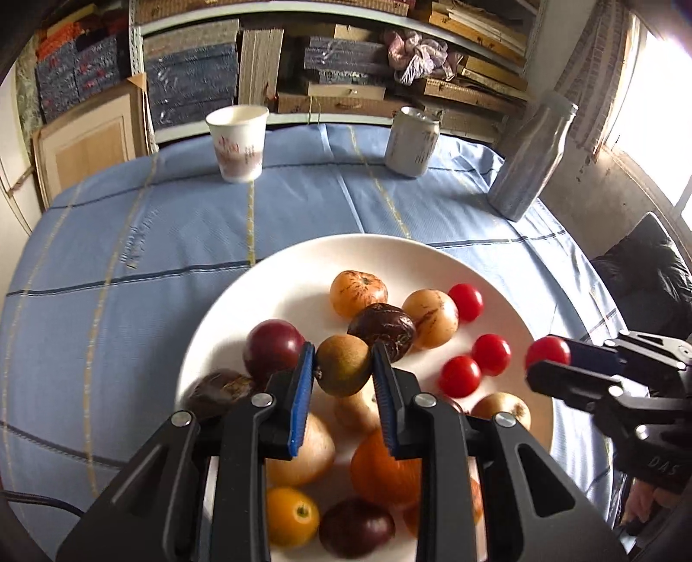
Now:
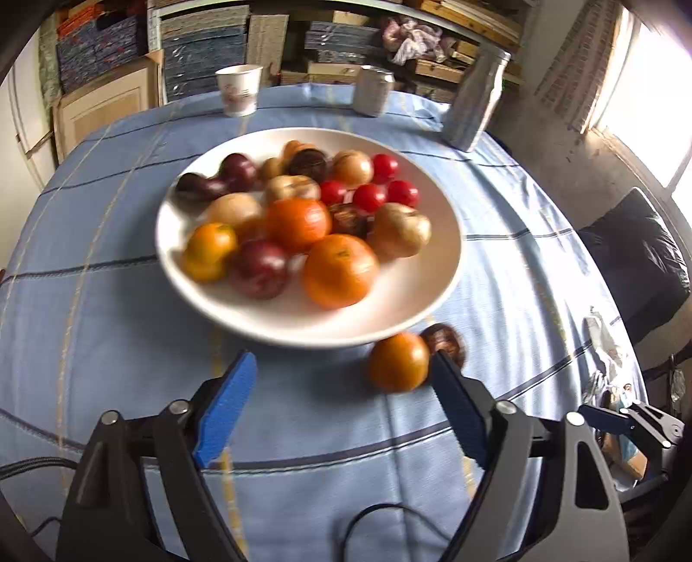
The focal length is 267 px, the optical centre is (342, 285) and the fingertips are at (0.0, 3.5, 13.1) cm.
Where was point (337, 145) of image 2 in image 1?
[399, 261]
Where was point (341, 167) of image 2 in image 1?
[424, 328]
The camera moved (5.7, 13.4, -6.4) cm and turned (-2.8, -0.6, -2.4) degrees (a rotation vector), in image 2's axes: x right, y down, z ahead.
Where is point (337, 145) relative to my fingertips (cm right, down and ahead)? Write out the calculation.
Same point in image 1: (399, 261)
Lens distortion: too large to triangulate
Estimated depth ≈ 27.6 cm
Right of the camera ≈ -0.5 cm
Down from the camera ≈ -16.2 cm
Offset = (right, down, depth) − fingertips = (-0.5, -16.2, 27.6) − (0.0, 3.5, 13.1) = (-0.5, -19.7, 14.5) cm
Between the fingers? no
